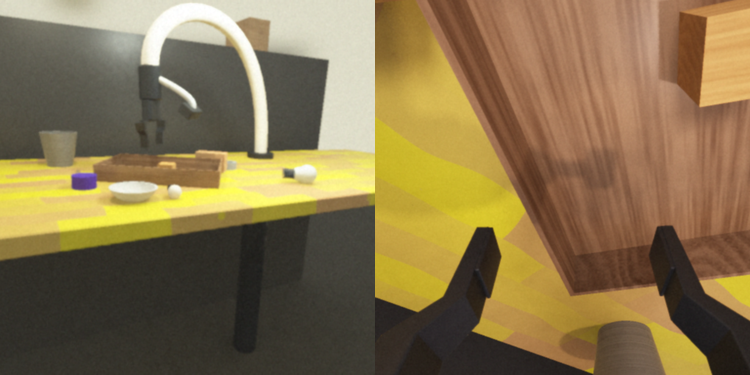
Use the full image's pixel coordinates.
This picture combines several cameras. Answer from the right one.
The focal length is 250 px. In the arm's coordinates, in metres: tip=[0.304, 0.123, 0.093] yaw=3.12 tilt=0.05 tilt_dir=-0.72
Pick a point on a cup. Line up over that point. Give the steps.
Cup: at (627, 353)
Where the gripper would land: (578, 164)
Offset right in the image: about 0.052 m
Offset up in the image: about -0.207 m
Image right, in the arm's axes = (cos(yaw), sin(yaw)) = (cos(3.12), sin(3.12)) = (-1.000, 0.022)
Image up, in the arm's axes = (-sin(yaw), cos(yaw)) = (-0.022, -1.000)
Move = offset right * image right + offset up * image up = 0.052 * (-1.000, 0.022) + (-0.207) * (-0.022, -1.000) = (-0.047, 0.208) m
New position = tip + move = (0.304, 0.123) + (-0.047, 0.208) = (0.257, 0.331) m
Distance to move = sqrt((-0.047)^2 + 0.208^2) = 0.213 m
Lined up before the move (within 0.02 m)? 0.213 >= 0.02, so no
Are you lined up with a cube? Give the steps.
Cube: at (733, 50)
Where the gripper would land: (578, 164)
Offset right in the image: about 0.056 m
Offset up in the image: about 0.073 m
Image right, in the arm's axes = (cos(yaw), sin(yaw)) = (cos(3.12), sin(3.12)) = (-1.000, 0.022)
Image up, in the arm's axes = (-sin(yaw), cos(yaw)) = (-0.022, -1.000)
Move = offset right * image right + offset up * image up = 0.056 * (-1.000, 0.022) + 0.073 * (-0.022, -1.000) = (-0.058, -0.072) m
New position = tip + move = (0.304, 0.123) + (-0.058, -0.072) = (0.246, 0.051) m
Distance to move = sqrt((-0.058)^2 + (-0.072)^2) = 0.092 m
Lined up (within 0.02 m)? 0.092 >= 0.02, so no
